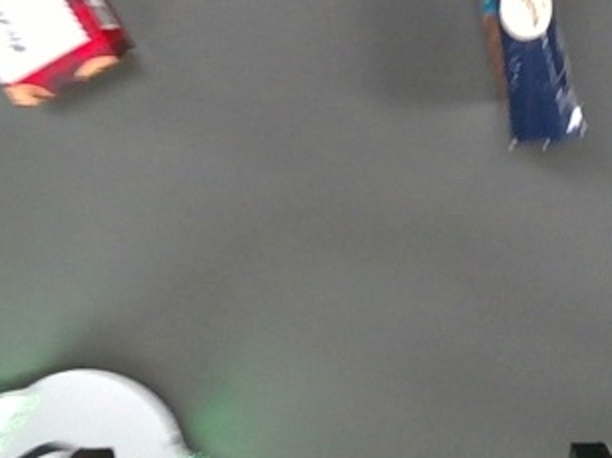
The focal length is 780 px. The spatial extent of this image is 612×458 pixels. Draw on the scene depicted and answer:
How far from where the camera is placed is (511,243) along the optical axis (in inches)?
20.61

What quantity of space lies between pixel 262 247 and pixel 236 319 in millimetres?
63

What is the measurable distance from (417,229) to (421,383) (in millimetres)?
124

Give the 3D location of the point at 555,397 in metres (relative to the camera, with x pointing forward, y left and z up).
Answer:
(0.560, -0.185, -0.125)

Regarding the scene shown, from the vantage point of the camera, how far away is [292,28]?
0.491m

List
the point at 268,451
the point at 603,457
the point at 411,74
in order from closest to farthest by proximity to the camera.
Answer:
1. the point at 603,457
2. the point at 411,74
3. the point at 268,451

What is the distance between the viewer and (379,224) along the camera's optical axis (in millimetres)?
532

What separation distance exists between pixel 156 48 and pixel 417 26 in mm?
168

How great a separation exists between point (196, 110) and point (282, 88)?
0.198 ft

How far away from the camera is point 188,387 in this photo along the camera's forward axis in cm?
61.0

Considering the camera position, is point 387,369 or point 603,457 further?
point 387,369

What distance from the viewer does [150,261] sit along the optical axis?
57.6cm

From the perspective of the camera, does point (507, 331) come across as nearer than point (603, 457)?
No

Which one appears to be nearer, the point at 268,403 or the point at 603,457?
the point at 603,457

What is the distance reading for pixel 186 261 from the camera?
57.1cm

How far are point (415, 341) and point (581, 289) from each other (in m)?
0.125

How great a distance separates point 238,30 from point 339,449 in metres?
0.326

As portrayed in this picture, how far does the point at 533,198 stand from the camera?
1.670 feet

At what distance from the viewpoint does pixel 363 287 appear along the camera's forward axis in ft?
1.819

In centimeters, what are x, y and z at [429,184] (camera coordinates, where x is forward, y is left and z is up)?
(51.5, -8.4, 3.0)

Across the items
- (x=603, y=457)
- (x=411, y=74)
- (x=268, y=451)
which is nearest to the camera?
(x=603, y=457)

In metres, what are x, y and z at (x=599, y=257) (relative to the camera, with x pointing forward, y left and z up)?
(0.518, -0.203, -0.020)

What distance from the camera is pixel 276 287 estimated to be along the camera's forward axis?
0.566 metres
